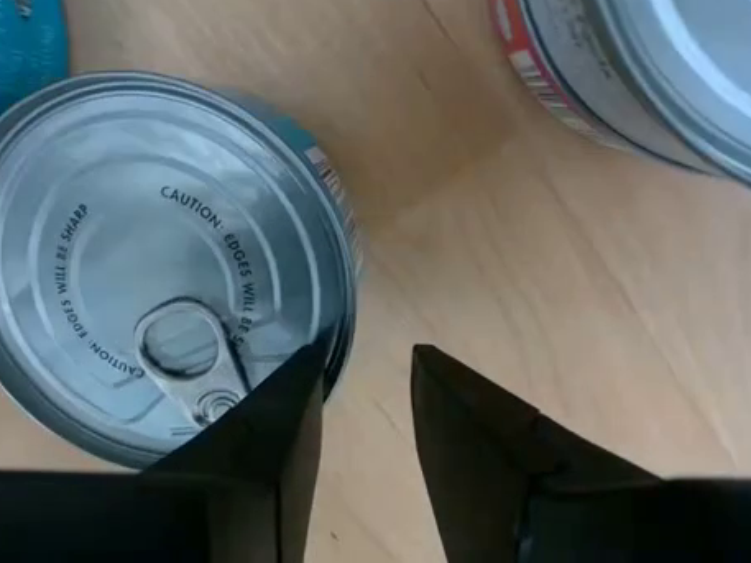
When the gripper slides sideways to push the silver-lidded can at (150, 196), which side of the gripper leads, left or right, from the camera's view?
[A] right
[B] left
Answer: B
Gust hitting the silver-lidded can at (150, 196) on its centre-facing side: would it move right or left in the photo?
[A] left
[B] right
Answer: A
